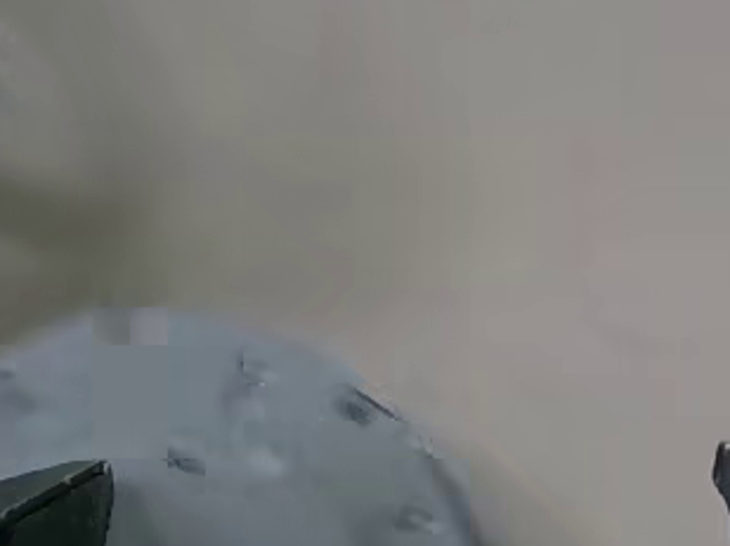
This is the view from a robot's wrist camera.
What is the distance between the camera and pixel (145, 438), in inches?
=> 4.0 in
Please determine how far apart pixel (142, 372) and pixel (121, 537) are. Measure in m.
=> 0.019 m
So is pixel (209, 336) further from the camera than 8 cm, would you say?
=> yes
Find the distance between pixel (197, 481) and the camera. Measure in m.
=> 0.113 m
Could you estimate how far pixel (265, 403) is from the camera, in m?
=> 0.121 m
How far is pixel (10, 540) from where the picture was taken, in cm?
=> 7.1 cm
